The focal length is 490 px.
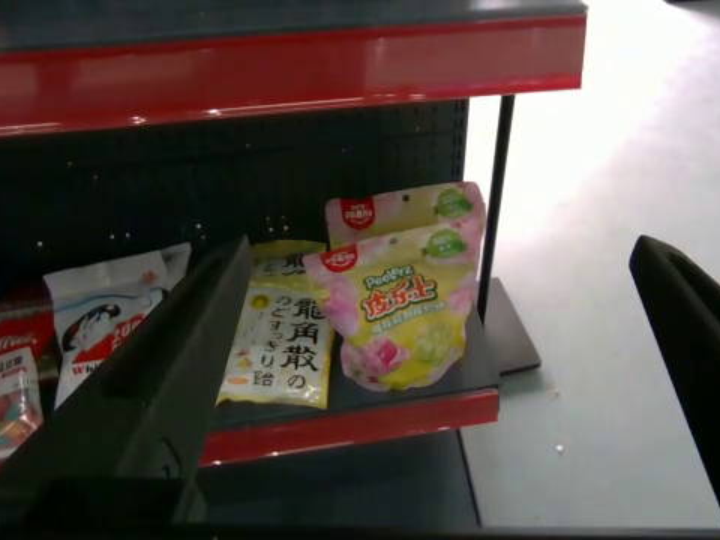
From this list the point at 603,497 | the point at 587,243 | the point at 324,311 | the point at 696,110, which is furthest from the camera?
the point at 696,110

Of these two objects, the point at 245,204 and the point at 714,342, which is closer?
the point at 714,342

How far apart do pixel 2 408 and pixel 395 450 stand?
2.002 ft

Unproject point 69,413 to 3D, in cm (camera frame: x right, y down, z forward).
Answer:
(-4.3, 2.2, 7.8)

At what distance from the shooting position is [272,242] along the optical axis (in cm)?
78.2

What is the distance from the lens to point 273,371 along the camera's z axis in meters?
0.601

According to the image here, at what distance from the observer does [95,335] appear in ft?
2.078

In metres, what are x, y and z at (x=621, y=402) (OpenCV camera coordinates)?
(0.595, 0.302, 1.077)

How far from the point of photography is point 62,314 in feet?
2.134

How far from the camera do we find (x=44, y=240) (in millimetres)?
750

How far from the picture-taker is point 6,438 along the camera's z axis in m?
0.584

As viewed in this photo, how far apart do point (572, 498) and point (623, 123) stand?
1.409 m

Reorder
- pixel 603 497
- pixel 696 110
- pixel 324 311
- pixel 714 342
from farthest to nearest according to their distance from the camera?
pixel 696 110
pixel 603 497
pixel 324 311
pixel 714 342

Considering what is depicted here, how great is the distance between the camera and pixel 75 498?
66mm

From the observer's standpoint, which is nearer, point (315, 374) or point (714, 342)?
point (714, 342)

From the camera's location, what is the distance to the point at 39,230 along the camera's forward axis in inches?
29.04

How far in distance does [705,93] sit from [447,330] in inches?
78.19

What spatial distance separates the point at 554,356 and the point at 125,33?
1.134 m

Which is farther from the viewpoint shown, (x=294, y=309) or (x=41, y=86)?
(x=294, y=309)

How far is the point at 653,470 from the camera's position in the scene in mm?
975

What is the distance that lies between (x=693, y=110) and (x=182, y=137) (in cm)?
194.6

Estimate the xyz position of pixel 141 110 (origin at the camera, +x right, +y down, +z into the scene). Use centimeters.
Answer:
(-11.6, -8.5, 27.3)

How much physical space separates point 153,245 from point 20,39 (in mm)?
526
